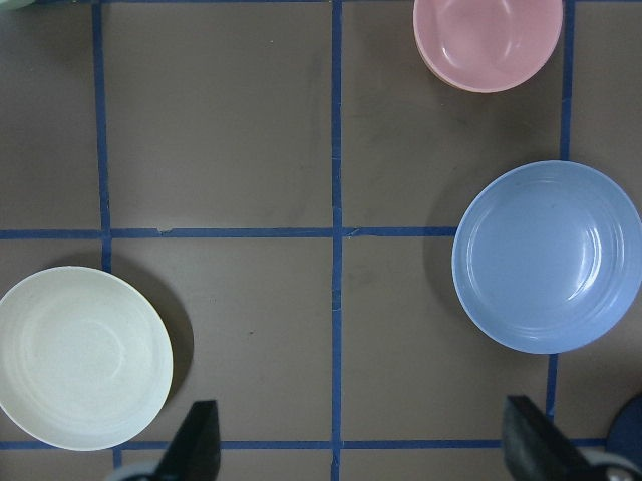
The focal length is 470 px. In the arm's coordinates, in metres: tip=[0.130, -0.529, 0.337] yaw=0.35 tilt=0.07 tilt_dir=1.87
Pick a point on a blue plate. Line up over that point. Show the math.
Blue plate: pixel (547, 250)
Going straight down, the gripper lands at: (334, 279)
Gap right in the picture ≈ 0.226 m
Gap up in the picture ≈ 0.027 m
Picture right, in the arm's axes = (cos(yaw), sin(yaw)) = (cos(0.35), sin(0.35)) = (0.939, 0.343)
Picture up, in the arm's axes = (-sin(yaw), cos(yaw)) = (-0.343, 0.939)
Move = gap right × picture right + gap up × picture up = 0.226 × (0.939, 0.343) + 0.027 × (-0.343, 0.939) = (0.203, 0.103) m
New position = tip + move = (0.130, -0.529) + (0.203, 0.103) = (0.333, -0.426) m
Length of the move = √(0.203² + 0.103²) = 0.228 m
Lined up to begin with (within 0.02 m)? 0.228 ≥ 0.02, so no
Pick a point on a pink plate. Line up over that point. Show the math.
Pink plate: pixel (483, 45)
Going straight down, the gripper lands at: (334, 279)
Gap right in the picture ≈ 0.153 m
Gap up in the picture ≈ 0.237 m
Picture right, in the arm's axes = (cos(yaw), sin(yaw)) = (cos(0.35), sin(0.35)) = (0.939, 0.343)
Picture up, in the arm's axes = (-sin(yaw), cos(yaw)) = (-0.343, 0.939)
Move = gap right × picture right + gap up × picture up = 0.153 × (0.939, 0.343) + 0.237 × (-0.343, 0.939) = (0.062, 0.275) m
New position = tip + move = (0.130, -0.529) + (0.062, 0.275) = (0.192, -0.254) m
Length of the move = √(0.062² + 0.275²) = 0.282 m
Lined up to begin with (within 0.02 m)? 0.282 ≥ 0.02, so no
